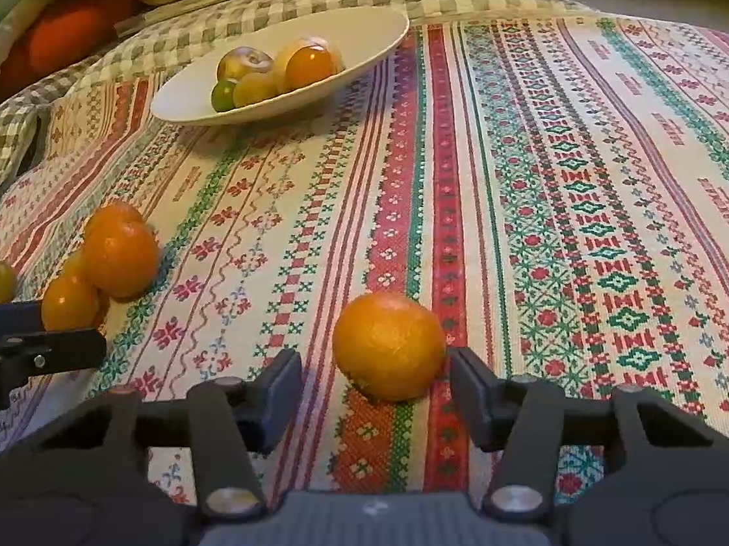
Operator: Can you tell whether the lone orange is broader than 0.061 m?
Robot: No.
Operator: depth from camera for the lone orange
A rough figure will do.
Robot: About 0.13 m.
